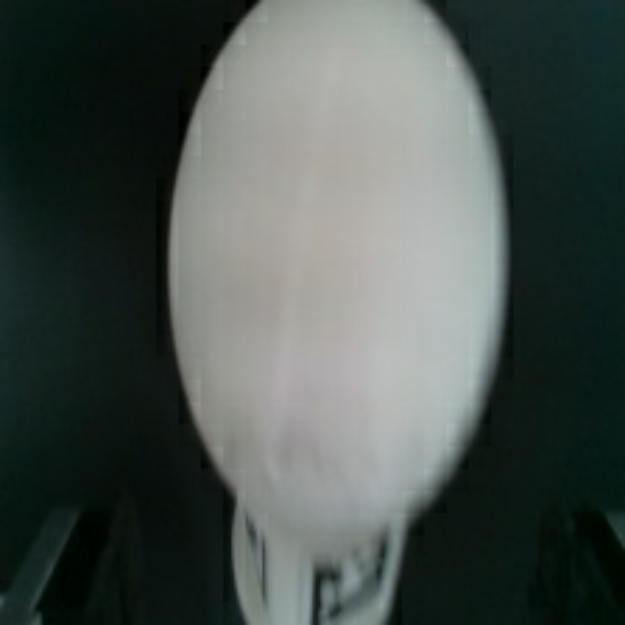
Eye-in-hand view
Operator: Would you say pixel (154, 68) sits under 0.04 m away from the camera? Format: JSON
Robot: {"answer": false}
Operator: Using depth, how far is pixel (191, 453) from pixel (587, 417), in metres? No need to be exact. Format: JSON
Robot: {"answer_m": 0.15}
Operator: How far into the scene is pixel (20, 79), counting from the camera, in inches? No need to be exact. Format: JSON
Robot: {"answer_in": 3}
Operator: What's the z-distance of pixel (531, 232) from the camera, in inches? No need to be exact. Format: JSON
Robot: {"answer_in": 5}
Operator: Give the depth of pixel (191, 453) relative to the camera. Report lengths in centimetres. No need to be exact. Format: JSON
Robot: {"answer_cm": 13}
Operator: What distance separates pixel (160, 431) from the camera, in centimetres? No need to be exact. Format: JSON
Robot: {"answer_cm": 12}
